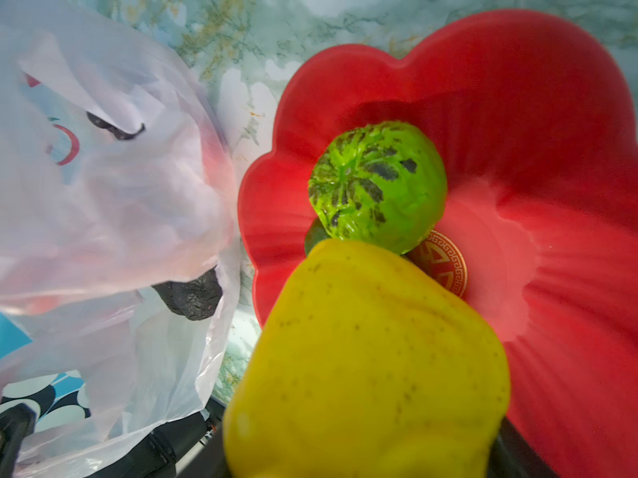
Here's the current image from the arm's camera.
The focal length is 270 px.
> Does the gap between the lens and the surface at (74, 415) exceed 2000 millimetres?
No
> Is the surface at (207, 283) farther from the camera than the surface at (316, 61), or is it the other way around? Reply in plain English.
I'd go with the surface at (207, 283).
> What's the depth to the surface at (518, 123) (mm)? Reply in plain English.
Its depth is about 103 millimetres.
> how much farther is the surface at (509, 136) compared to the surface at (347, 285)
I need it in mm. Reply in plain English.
It's 45 millimetres farther away.
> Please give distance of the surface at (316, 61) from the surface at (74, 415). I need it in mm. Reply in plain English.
Estimated: 841 millimetres.
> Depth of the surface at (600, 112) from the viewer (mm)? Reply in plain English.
Roughly 75 millimetres.
